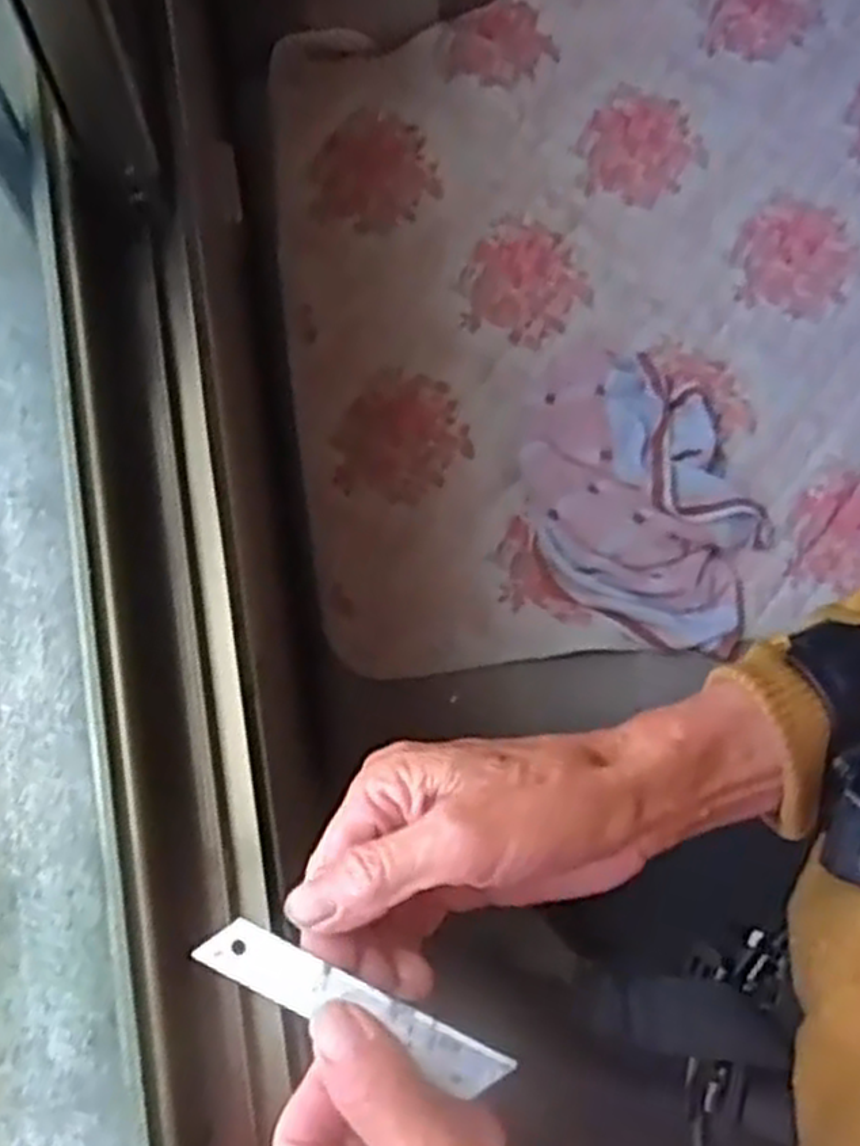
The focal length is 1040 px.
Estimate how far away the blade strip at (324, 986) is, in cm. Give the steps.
Edge pixels: (210, 936), (494, 1086)
True span ≈ 9.9 cm
Apparent span = √((494 − 210)² + (1086 − 936)²) = 321 px
Distance from the camera = focal length × true span ÷ apparent span = 1040 × 9.9 ÷ 321 = 32.1 cm
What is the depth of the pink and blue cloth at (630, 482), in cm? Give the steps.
Edge pixels: (647, 351), (647, 644)
True span ≈ 27.6 cm
Apparent span = 644 − 351 = 293 px
Distance from the camera = focal length × true span ÷ apparent span = 1040 × 27.6 ÷ 293 = 98.0 cm
